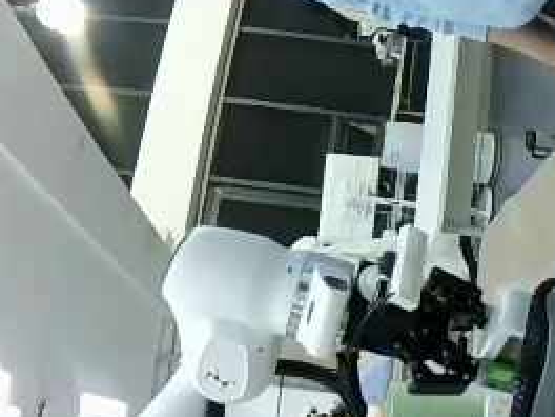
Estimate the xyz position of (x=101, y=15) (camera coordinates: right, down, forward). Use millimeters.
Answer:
(-1634, -1740, 6715)

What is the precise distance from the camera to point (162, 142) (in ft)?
19.921

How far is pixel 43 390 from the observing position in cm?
370.5

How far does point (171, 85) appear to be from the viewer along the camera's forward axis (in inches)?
245.33

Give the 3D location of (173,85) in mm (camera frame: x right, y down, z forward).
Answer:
(-875, -1011, 6231)

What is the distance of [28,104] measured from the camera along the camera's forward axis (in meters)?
3.395

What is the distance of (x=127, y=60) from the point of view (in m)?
6.466

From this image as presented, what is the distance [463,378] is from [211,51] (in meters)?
5.823

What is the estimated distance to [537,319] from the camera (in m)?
0.611

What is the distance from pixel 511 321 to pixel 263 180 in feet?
17.320

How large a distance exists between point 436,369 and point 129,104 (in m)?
5.882

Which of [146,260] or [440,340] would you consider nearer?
[440,340]

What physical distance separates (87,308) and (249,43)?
3045 millimetres

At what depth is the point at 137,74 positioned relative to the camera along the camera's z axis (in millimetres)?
6409

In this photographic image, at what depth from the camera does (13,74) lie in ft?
10.608

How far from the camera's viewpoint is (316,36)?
6393 mm

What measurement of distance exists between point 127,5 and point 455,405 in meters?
6.196

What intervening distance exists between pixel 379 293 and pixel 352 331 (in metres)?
0.048

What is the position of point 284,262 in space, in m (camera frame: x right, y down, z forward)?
(0.006, 0.050, 0.714)
